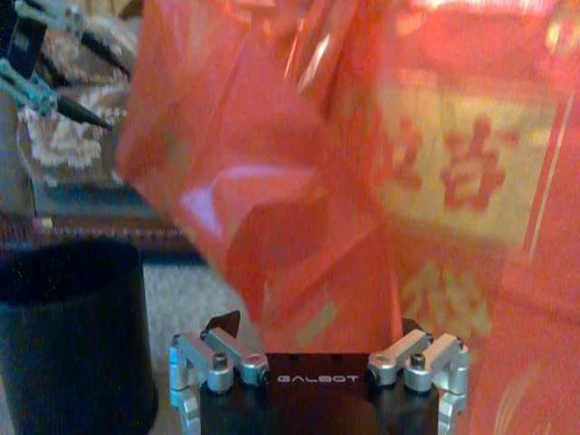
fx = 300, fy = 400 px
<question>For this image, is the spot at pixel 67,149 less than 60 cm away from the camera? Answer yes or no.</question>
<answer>No.</answer>
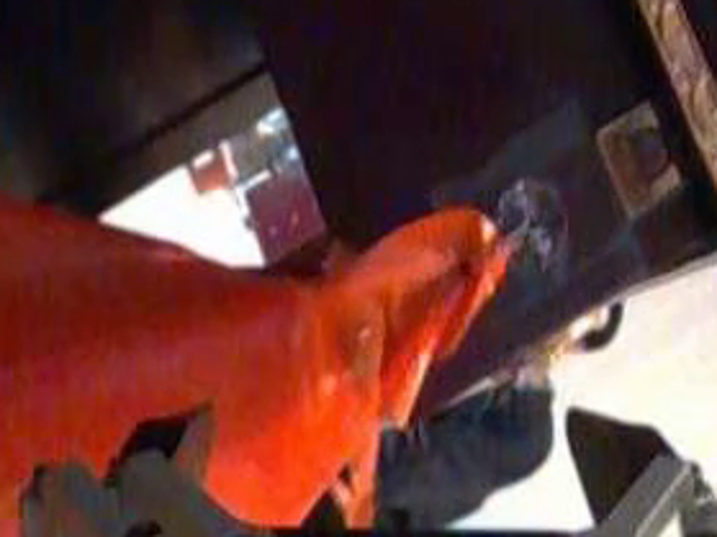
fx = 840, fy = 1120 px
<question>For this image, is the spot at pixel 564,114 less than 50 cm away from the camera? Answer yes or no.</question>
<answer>Yes.</answer>
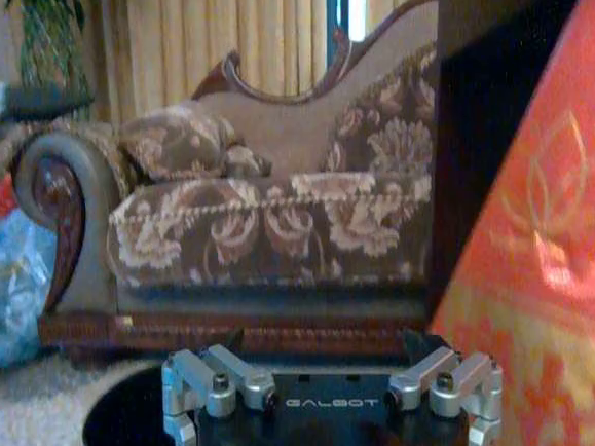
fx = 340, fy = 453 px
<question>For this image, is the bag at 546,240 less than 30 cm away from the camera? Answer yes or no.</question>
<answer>Yes.</answer>
